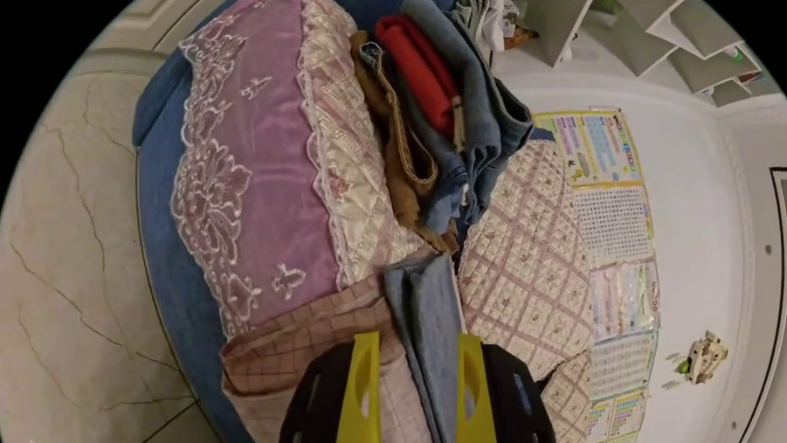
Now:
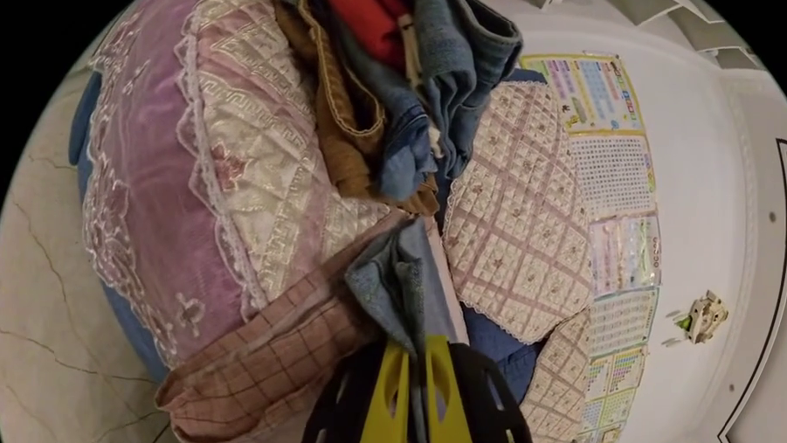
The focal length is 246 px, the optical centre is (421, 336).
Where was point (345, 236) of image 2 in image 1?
[401, 252]
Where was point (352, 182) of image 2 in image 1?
[408, 215]
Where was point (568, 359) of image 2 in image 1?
[569, 398]
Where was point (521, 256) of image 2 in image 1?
[526, 297]
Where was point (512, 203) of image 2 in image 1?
[520, 248]
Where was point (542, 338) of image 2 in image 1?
[545, 377]
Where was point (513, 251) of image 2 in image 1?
[519, 292]
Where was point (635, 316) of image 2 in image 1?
[635, 360]
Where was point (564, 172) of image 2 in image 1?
[567, 222]
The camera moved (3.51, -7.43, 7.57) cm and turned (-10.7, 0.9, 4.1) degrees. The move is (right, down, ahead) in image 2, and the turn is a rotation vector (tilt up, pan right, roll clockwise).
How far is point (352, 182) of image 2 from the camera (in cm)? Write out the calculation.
In image 1: (408, 215)
Lens distortion: too large to triangulate
Estimated depth ≈ 22.7 cm
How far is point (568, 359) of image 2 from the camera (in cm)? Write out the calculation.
In image 1: (569, 398)
Lens distortion: too large to triangulate
Estimated depth ≈ 130.1 cm
